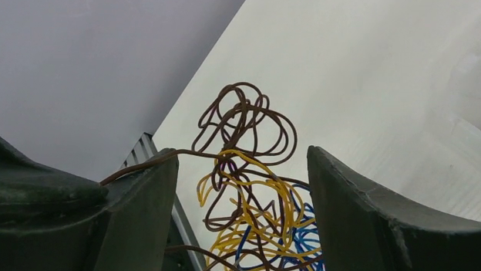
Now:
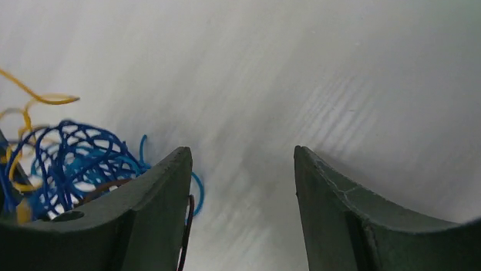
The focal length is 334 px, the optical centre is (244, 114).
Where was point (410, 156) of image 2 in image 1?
out of view
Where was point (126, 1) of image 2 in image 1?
hidden
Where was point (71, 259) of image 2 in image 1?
on the gripper
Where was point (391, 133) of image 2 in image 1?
out of view
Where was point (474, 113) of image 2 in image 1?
out of view
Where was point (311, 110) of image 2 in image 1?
out of view
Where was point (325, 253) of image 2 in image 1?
on the gripper
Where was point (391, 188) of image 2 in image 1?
out of view
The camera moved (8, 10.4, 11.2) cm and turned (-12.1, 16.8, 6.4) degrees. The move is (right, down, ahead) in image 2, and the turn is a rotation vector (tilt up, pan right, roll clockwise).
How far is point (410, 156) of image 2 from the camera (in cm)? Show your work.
Same point in image 1: out of view, so can't triangulate
Depth by eye ~ 13.5 cm
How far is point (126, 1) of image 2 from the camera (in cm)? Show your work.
Same point in image 1: hidden, so can't triangulate
Depth by eye ~ 23.7 cm
